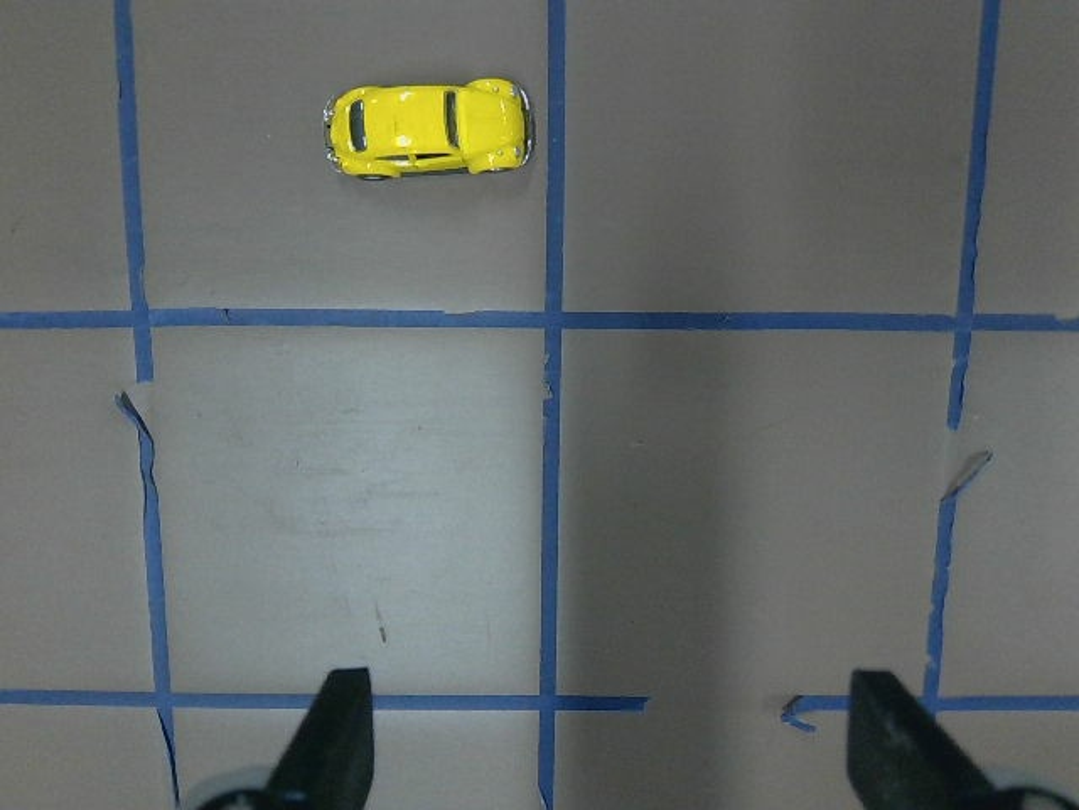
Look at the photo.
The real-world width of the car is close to 0.044 m.
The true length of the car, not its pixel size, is 0.115 m.
